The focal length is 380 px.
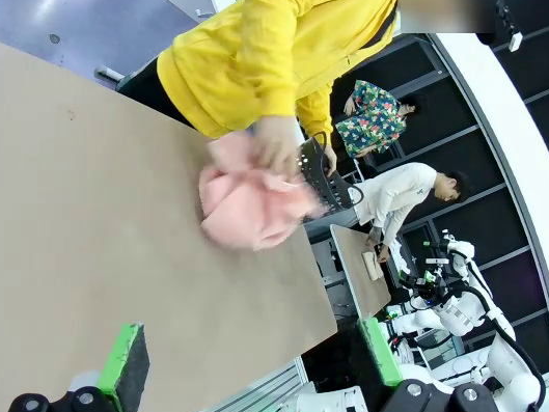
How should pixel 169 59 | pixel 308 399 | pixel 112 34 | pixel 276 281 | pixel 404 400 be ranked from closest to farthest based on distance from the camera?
pixel 404 400, pixel 169 59, pixel 276 281, pixel 308 399, pixel 112 34

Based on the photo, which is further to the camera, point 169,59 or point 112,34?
point 112,34

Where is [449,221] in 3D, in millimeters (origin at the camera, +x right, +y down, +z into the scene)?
(1611, 127, 3206)

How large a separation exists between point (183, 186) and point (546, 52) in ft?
12.478

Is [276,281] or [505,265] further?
[505,265]

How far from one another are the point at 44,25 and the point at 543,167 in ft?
12.867

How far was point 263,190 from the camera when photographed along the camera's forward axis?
29.20 inches

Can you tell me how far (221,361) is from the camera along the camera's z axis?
62.0 centimetres

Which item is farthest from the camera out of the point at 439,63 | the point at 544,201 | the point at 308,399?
the point at 439,63

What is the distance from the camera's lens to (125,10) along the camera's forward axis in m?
2.554

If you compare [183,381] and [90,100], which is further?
[90,100]

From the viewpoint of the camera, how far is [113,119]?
0.620 metres

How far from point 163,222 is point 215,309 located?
0.187 meters

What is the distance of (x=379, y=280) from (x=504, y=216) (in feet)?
4.766

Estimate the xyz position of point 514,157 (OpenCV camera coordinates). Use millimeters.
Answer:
(2162, -462, 2906)

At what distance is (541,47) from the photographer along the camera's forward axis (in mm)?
2798

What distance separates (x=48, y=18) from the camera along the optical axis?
172.6 centimetres

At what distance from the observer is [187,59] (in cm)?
82.6

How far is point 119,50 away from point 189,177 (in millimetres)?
2012

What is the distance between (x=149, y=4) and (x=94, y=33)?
1.169 metres

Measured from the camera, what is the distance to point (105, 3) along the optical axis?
2.342m

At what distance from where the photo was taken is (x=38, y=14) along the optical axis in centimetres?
166.6

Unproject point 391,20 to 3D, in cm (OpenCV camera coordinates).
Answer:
(30.5, -47.9, 85.9)
